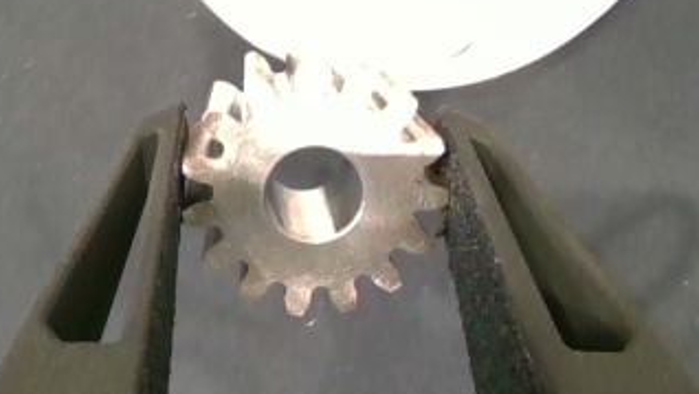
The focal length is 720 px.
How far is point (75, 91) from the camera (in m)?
0.19
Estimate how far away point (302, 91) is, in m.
0.11
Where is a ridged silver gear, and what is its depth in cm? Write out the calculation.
Pixel: (315, 106)
Edges: (286, 306), (341, 68)
Size in pixels = sqrt((341 - 286)^2 + (306 - 68)^2) = 244 px
True size: about 3.9 cm
Distance = focal length * true size / size in pixels = 720 * 3.9 / 244 = 11.5 cm
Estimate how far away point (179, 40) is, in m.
0.19
